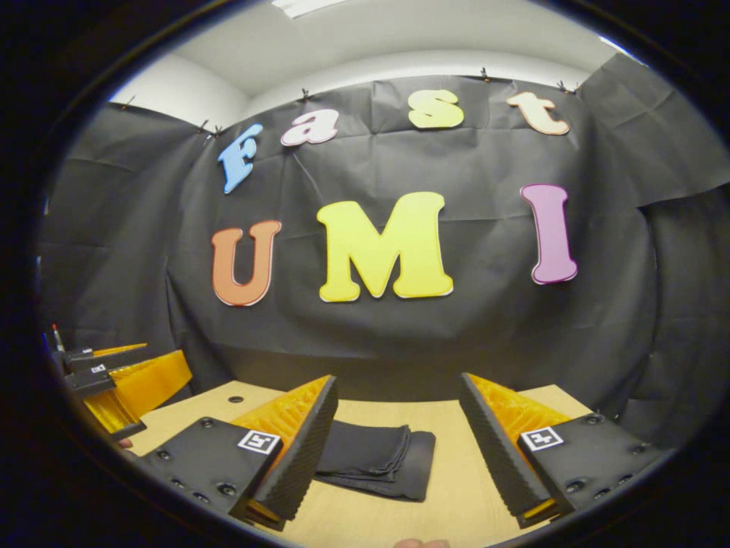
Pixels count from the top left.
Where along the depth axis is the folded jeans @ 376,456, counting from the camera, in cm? 38.6 centimeters
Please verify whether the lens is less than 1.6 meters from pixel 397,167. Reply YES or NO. YES
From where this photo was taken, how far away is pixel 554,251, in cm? 53.2 centimeters
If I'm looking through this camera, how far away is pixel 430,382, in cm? 66.8 centimeters
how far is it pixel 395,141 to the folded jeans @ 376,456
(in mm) 1000 millimeters
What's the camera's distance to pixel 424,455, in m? 0.371 meters
